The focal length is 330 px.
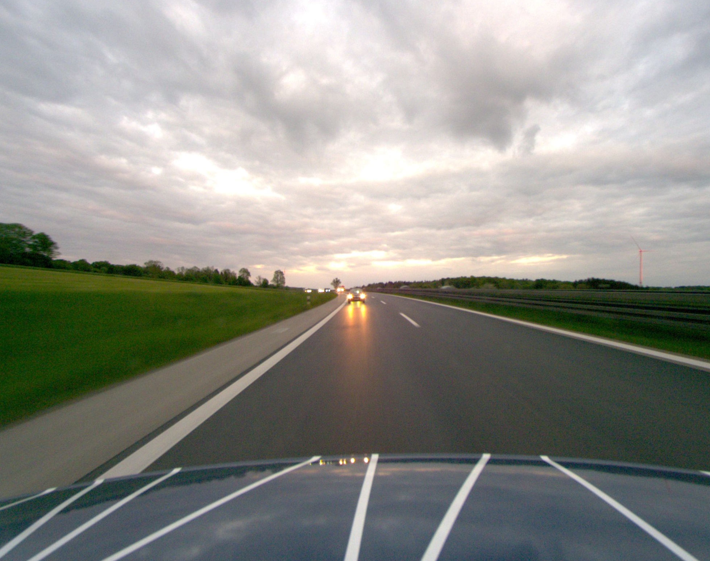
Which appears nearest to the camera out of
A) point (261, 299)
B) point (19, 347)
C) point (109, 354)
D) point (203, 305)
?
point (109, 354)

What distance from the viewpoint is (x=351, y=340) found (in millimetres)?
10376

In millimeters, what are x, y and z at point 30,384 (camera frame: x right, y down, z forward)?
(-5041, 1631, 5462)

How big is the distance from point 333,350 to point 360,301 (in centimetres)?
2456

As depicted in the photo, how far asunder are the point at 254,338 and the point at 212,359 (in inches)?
124

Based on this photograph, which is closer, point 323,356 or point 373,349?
point 323,356

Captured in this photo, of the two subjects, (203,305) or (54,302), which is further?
(203,305)

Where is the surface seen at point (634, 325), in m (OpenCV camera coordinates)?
(6.89, 1.10, 7.64)

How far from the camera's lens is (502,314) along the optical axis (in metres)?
15.8

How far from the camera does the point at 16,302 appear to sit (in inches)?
403

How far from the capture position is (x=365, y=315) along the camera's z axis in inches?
758

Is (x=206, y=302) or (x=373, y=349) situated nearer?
(x=373, y=349)

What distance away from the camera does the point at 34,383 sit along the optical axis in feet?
18.0

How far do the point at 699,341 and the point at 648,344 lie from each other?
91 cm

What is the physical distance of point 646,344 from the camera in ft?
24.3

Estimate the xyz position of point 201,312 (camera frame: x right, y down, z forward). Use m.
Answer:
(-7.09, 1.51, 15.84)

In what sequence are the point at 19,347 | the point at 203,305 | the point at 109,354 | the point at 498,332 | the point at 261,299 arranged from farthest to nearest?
the point at 261,299 > the point at 203,305 > the point at 498,332 > the point at 19,347 > the point at 109,354

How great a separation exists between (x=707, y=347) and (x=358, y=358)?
7.47 meters

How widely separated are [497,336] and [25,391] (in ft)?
34.8

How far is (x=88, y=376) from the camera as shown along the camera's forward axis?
5904 mm

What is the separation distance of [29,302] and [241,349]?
6.86 metres

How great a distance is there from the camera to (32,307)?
10.1m

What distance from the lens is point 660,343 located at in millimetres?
7150
